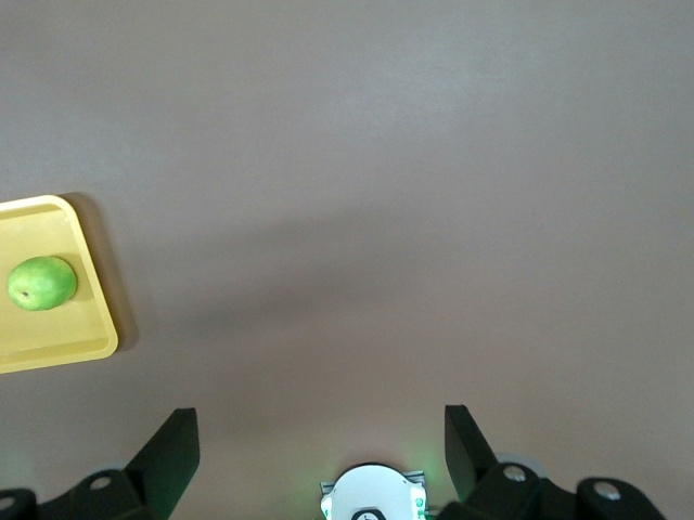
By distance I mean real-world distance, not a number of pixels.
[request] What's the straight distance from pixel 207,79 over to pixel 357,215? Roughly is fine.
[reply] about 28 centimetres
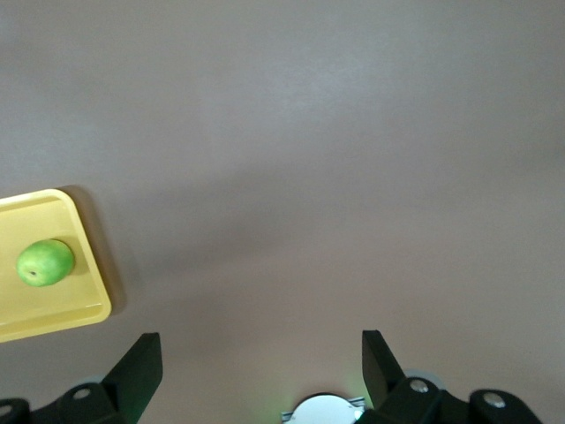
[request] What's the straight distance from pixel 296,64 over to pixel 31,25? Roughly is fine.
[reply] about 43 centimetres
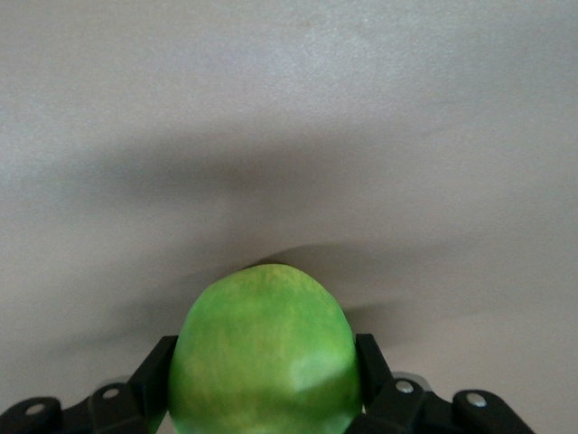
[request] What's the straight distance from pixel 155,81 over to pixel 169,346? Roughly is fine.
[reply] about 11 centimetres
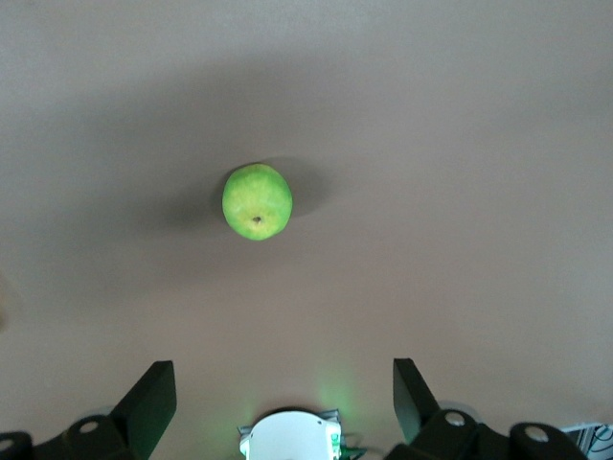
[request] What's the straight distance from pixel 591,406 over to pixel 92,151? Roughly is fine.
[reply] about 96 centimetres
